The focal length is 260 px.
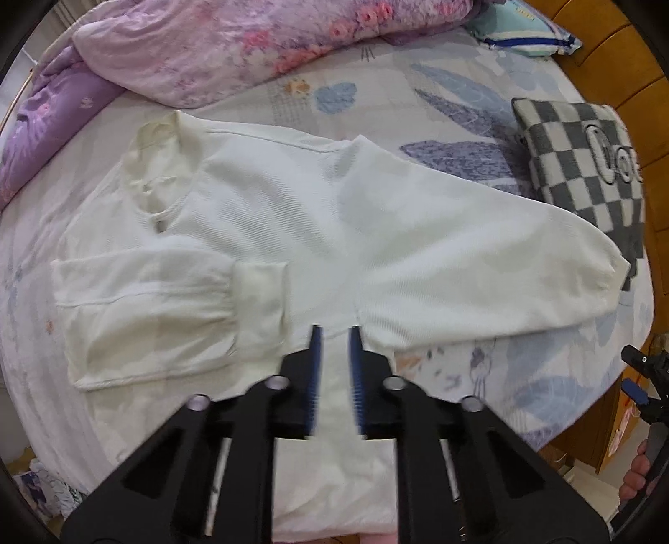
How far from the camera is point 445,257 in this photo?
0.30 metres

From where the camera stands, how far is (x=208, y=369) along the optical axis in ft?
0.81

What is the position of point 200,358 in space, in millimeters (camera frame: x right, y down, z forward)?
(-151, 95, 249)

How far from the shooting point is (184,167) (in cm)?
30.3

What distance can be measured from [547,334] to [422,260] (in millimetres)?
260

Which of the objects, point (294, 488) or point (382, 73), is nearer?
point (294, 488)

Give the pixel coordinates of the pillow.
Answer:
(586, 168)

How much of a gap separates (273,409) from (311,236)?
246 millimetres

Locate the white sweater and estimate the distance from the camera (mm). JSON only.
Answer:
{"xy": [268, 234], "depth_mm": 291}

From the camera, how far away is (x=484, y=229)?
0.31 metres

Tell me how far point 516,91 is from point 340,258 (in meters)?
0.55

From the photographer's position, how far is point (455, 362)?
0.29 m

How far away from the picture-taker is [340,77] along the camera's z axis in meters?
0.33

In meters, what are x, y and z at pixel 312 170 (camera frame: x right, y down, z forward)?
(-0.029, -0.131, 0.309)

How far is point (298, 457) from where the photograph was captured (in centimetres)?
25.8

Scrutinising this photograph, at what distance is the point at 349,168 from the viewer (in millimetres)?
312

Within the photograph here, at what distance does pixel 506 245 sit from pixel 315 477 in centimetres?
41.0

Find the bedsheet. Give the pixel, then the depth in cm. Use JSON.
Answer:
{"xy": [481, 385], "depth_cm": 28.4}

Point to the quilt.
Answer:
(218, 46)
